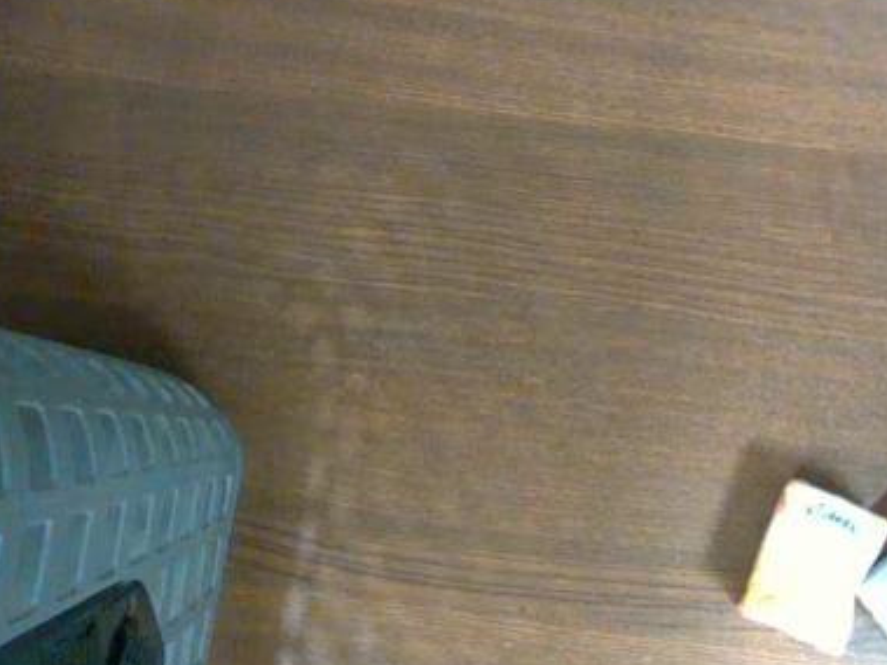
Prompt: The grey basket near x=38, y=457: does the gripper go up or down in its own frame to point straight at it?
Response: You'd move down.

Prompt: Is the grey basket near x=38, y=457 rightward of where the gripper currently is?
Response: No.

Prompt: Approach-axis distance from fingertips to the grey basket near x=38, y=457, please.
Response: 4.6 in ahead.

